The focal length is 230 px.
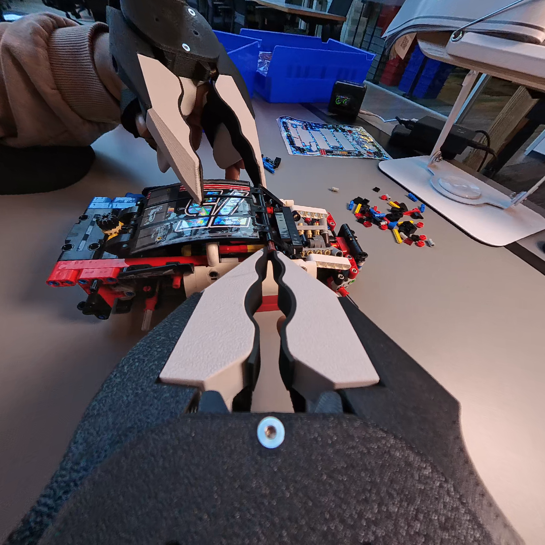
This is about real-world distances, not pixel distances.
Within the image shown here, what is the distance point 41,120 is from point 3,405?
10.61 inches

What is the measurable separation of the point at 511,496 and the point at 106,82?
429 millimetres

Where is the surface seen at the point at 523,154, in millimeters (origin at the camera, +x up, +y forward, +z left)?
(1336, 2584, -2834)

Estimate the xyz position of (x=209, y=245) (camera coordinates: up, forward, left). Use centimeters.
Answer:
(1.8, 15.2, 4.1)

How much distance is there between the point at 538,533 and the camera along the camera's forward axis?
127 millimetres

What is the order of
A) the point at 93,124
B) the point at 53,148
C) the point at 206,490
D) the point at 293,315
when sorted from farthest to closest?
the point at 53,148 → the point at 93,124 → the point at 293,315 → the point at 206,490

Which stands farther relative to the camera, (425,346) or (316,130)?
(316,130)

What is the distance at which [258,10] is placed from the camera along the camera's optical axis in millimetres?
2589

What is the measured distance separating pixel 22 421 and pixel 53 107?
0.273 meters

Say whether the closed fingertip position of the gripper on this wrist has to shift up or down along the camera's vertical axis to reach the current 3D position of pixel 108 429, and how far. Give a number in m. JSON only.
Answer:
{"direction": "down", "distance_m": 0.051}

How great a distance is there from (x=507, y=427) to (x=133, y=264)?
280mm

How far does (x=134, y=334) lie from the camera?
17.1 cm

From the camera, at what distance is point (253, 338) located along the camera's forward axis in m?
0.076

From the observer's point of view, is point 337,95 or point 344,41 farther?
point 344,41

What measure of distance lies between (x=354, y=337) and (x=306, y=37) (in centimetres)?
88.5

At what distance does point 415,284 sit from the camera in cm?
23.6

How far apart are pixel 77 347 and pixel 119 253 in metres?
0.073

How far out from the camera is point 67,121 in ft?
0.780

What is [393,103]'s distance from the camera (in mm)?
3263

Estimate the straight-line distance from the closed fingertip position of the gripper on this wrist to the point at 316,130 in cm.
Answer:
43.9

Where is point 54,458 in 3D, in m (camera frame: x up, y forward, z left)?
(-0.101, 0.124, 0.118)

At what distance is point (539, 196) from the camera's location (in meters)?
1.992

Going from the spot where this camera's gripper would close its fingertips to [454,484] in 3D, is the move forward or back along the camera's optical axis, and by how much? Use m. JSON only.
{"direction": "back", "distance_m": 0.108}

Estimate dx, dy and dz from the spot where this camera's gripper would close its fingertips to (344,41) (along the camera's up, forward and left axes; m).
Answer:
(4.331, 4.150, -1.354)

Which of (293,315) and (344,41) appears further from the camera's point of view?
(344,41)

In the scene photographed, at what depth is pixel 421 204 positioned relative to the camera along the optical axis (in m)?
0.337

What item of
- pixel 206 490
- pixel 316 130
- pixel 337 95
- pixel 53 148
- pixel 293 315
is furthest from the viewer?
pixel 337 95
